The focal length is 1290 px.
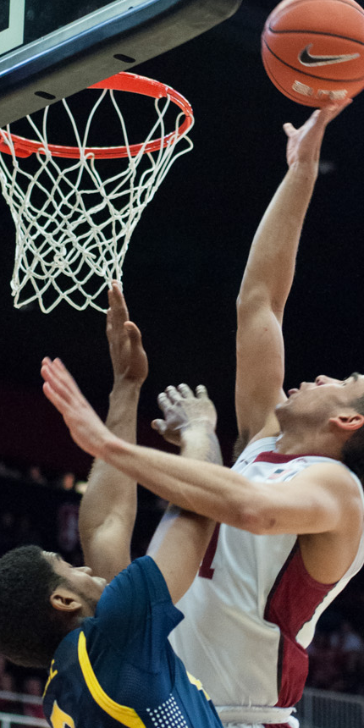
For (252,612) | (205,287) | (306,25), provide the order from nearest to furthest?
(252,612) < (306,25) < (205,287)

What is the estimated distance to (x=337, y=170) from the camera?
35.4ft

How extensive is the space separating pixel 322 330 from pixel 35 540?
4251 millimetres

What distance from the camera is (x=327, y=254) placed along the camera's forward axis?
39.2 ft

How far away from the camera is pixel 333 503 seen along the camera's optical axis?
9.75 ft

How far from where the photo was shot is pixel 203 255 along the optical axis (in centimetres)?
1190

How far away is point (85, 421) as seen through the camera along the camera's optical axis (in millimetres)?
2727

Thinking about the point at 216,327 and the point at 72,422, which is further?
the point at 216,327

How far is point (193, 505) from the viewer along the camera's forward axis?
2.77 m

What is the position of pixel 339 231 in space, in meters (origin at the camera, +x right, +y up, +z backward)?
(1.41, 1.19, -11.58)

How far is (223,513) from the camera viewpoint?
2.74 meters

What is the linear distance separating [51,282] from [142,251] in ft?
23.6

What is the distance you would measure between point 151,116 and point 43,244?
3.87 metres

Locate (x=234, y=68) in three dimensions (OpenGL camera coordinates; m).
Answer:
(0.39, 2.20, -9.58)

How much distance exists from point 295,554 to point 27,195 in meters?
1.75

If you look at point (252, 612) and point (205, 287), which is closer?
point (252, 612)

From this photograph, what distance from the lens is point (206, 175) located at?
1070 cm

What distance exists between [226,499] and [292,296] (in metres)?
9.93

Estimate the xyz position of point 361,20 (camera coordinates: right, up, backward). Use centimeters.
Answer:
(54, 103, -386)

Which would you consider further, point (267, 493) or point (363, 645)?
point (363, 645)

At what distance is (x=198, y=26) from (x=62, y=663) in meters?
1.37

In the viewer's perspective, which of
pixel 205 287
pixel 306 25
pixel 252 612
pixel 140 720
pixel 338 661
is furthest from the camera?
pixel 338 661

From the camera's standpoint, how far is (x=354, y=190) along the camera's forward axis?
36.1 feet
